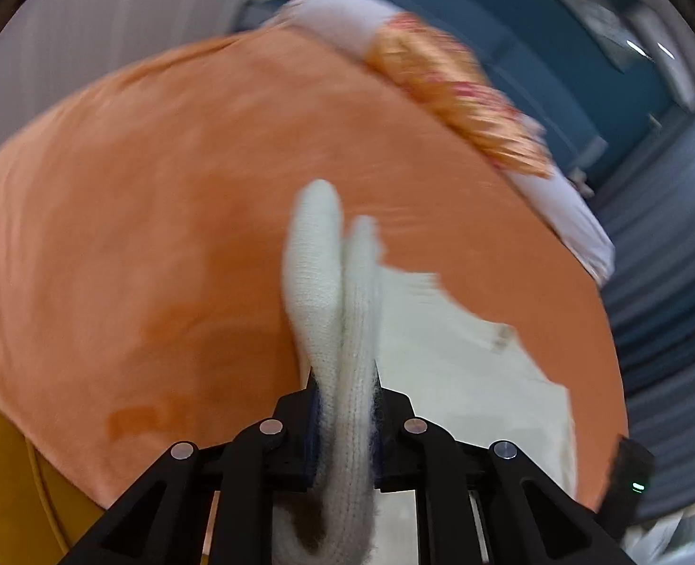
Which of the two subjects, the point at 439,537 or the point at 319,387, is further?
the point at 319,387

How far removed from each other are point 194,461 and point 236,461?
13 millimetres

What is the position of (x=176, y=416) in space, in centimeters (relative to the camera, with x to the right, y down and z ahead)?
(-10.8, 8.2, 14.7)

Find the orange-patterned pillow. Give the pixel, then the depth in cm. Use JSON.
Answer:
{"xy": [459, 108], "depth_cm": 77.1}

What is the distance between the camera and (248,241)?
24.0cm

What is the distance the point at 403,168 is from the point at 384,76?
0.584 meters

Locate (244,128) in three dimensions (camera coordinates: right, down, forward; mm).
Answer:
(-128, -196, 316)

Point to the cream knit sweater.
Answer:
(339, 340)

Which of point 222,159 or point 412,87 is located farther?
point 412,87

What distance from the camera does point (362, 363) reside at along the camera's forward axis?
10.6 centimetres

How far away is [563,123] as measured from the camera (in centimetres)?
133.1

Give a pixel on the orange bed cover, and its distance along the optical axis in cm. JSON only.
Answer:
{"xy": [132, 217], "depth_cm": 19.2}

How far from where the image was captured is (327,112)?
440 millimetres

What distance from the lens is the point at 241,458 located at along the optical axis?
0.061 meters

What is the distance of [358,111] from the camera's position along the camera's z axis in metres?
0.504

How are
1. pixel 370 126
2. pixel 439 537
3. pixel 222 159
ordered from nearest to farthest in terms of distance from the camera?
pixel 439 537
pixel 222 159
pixel 370 126

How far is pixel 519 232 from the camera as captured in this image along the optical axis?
62.9 cm

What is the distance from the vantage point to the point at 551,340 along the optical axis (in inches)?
18.26

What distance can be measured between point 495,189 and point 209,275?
2.444 feet

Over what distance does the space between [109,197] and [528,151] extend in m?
1.073
